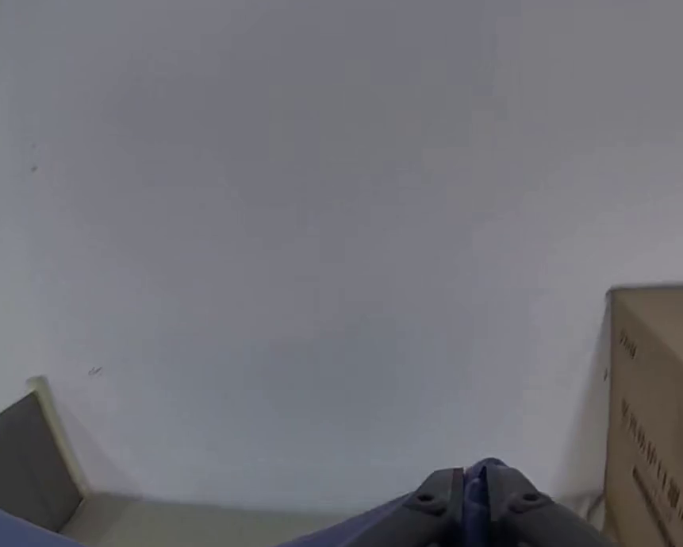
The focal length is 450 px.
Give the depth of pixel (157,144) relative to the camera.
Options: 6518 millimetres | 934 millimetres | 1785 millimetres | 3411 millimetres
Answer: 934 millimetres
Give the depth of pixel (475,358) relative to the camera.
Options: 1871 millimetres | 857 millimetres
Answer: 857 millimetres
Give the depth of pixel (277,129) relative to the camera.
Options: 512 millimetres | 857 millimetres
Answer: 857 millimetres
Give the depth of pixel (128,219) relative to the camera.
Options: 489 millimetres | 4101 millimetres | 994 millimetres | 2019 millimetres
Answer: 994 millimetres
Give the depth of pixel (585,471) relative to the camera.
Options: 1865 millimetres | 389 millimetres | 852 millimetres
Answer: 852 millimetres
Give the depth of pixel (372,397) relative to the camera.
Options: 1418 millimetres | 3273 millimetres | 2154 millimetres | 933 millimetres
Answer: 933 millimetres
